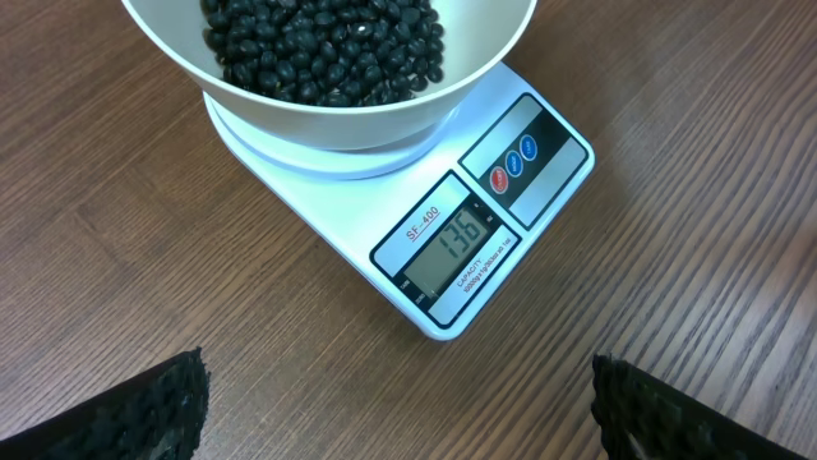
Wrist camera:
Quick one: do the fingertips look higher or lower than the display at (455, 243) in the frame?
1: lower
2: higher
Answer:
1
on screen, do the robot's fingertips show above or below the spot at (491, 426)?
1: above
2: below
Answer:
1
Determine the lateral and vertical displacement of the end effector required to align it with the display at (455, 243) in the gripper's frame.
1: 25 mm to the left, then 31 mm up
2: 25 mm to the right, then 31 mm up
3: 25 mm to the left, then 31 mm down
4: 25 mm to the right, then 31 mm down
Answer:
4
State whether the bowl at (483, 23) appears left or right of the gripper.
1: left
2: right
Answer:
2
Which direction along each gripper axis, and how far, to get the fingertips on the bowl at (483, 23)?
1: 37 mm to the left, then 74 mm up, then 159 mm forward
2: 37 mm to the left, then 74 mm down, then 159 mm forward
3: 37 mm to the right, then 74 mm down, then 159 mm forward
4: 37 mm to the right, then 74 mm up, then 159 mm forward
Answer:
4
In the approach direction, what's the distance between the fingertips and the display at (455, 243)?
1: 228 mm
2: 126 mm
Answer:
2
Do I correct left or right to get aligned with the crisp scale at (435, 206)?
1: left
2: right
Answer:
2
